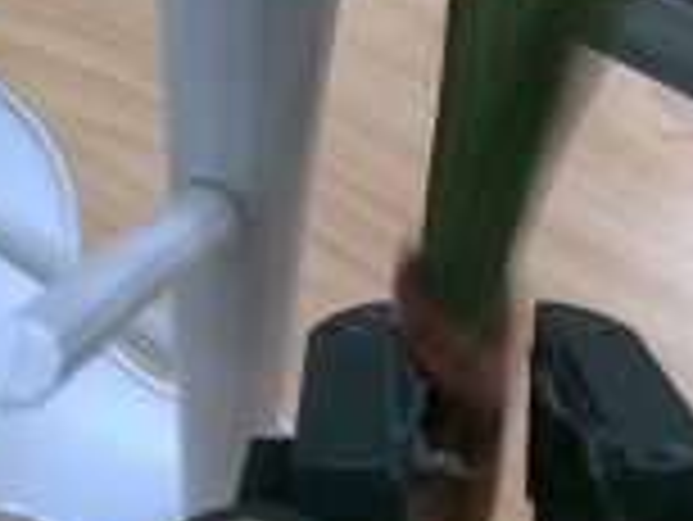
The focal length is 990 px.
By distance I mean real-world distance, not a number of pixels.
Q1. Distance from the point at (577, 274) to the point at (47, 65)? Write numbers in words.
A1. Eighteen centimetres

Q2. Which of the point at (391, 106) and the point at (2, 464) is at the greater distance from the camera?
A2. The point at (391, 106)

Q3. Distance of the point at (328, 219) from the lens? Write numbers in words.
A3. Thirty centimetres

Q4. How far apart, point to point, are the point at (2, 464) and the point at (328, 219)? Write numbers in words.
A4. Twelve centimetres

